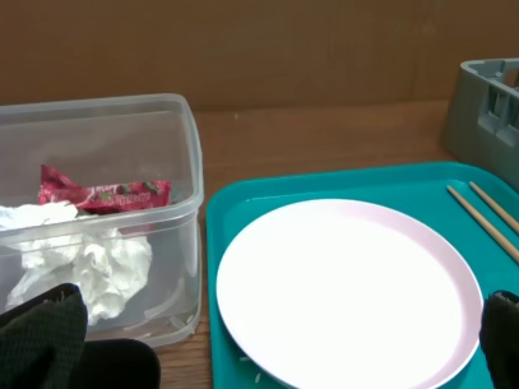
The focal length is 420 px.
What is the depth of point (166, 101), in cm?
36.5
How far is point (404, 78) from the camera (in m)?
0.636
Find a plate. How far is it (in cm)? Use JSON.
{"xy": [351, 297], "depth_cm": 30.2}
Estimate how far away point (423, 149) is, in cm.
51.9
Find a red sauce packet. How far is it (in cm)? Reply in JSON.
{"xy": [101, 199], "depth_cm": 34.2}
